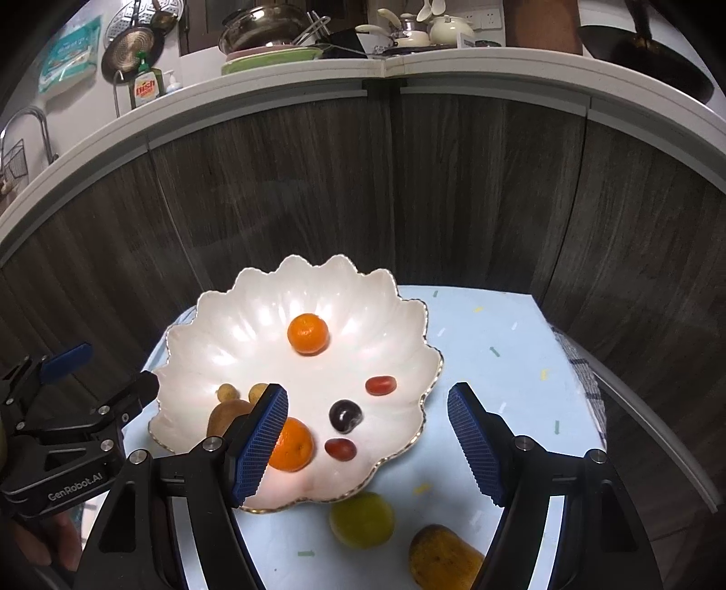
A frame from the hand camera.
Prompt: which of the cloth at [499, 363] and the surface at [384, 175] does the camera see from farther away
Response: The surface at [384, 175]

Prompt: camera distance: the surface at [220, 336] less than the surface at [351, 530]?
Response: No

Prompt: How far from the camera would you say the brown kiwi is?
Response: 7.6 inches

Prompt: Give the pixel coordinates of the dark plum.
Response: [345, 415]

